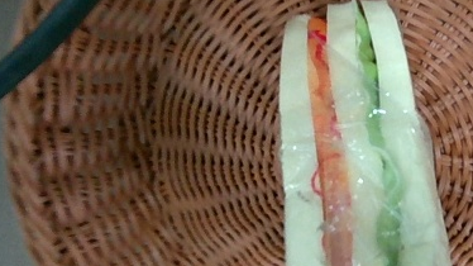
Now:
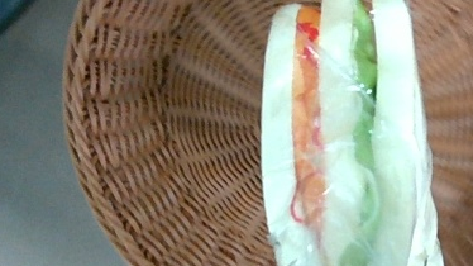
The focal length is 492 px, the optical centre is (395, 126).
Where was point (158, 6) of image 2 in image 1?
out of view
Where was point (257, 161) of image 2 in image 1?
[276, 210]
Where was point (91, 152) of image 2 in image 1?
[44, 202]
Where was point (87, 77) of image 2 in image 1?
[41, 97]
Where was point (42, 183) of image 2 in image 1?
out of view
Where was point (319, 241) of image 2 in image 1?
moved
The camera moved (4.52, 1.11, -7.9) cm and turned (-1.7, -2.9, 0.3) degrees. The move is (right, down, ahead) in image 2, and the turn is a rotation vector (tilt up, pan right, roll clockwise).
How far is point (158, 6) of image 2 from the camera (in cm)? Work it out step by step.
Match in image 1: out of view, so can't triangulate
Depth by eye ≈ 29.9 cm
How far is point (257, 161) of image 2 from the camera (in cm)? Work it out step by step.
Match in image 1: (276, 210)
Lens distortion: small
Without the rotation = (276, 210) rotated by (1.7, 2.9, -0.3) degrees = (303, 195)
Disparity in x = 303 - 257 = 46 px
Pixels from centre = 303 - 395 = -92 px
Depth = (focal length · move right - pixels from centre · move ahead) / disparity = (492 · 4.52 - (-92) · (-7.9)) / 46 = (2223.84 - 726.8) / 46 = 1497.04 / 46 = 32.5 cm
